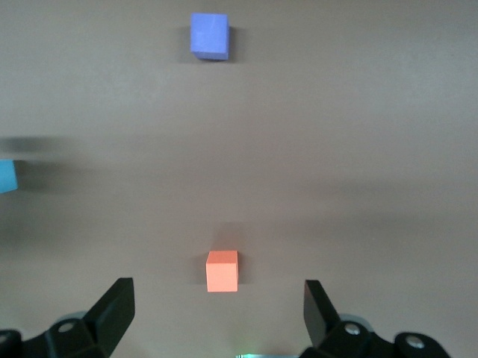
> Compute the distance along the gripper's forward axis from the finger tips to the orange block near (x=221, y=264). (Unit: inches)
16
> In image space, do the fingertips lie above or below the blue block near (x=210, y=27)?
Below.
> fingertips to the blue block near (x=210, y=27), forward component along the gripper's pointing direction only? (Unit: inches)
14
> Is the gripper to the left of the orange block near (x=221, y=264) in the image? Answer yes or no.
No.
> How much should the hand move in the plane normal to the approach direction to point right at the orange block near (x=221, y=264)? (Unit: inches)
1 to the left; 6 down
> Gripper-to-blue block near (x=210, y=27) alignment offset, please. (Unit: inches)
1 to the left; 11 up
